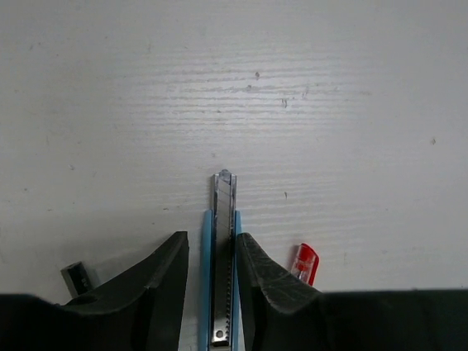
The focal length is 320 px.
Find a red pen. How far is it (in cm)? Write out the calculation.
Pixel: (307, 263)
Edges: (294, 260), (317, 268)
Span in pixels = sqrt((317 - 294)**2 + (268 - 260)**2) = 24 px
True span ~ 1.3 cm
Depth = focal length * true span / span in pixels = 320 * 1.3 / 24 = 17.3 cm
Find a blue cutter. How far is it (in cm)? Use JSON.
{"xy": [222, 248], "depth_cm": 15.2}
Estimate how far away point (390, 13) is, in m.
0.161
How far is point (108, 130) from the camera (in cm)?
14.3
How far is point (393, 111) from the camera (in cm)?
16.5
